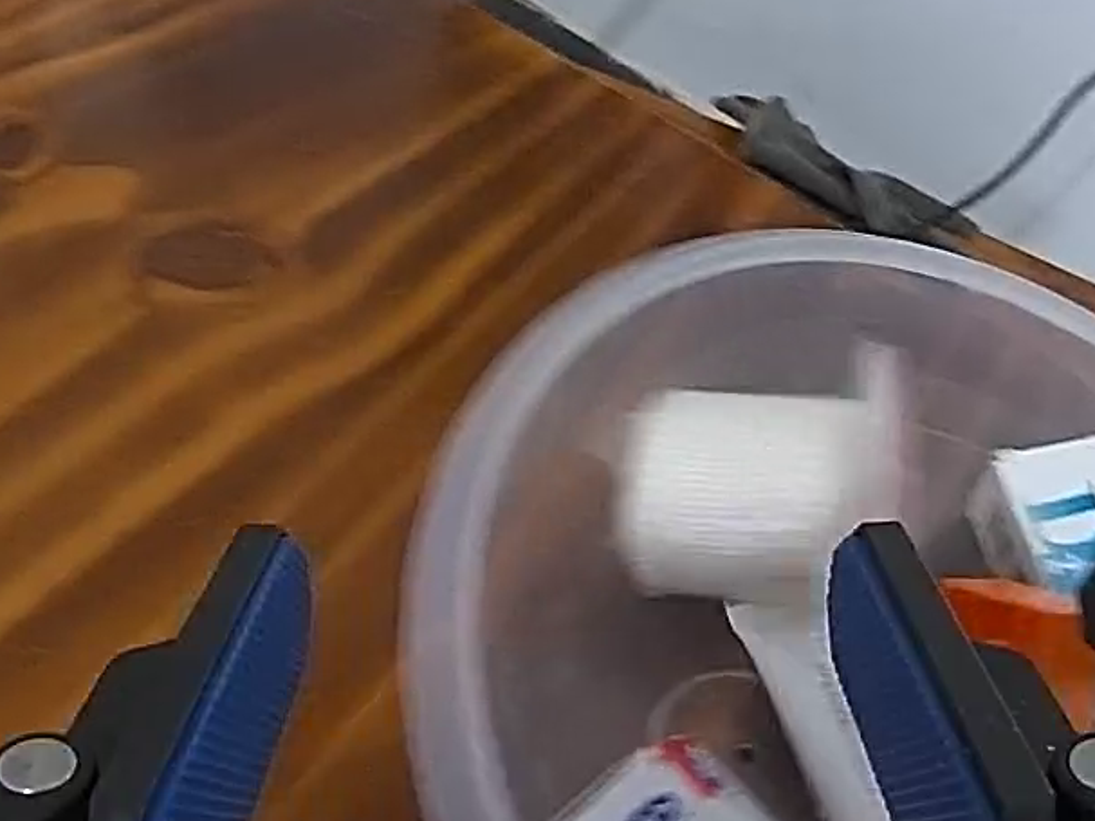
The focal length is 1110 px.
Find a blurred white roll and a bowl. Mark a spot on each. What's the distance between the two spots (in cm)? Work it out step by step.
Blurred white roll: pixel (733, 491), depth: about 19.1 cm
Bowl: pixel (462, 500), depth: about 17.7 cm
Difference across the image: about 4.6 cm
Depth difference = 19.1 - 17.7 = 1.4 cm
Total distance = sqrt(difference across the image^2 + depth difference^2) = sqrt(4.6^2 + 1.4^2) = 4.8 cm
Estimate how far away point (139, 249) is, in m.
0.241
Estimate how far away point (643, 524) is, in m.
0.191
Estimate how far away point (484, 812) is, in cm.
13.8
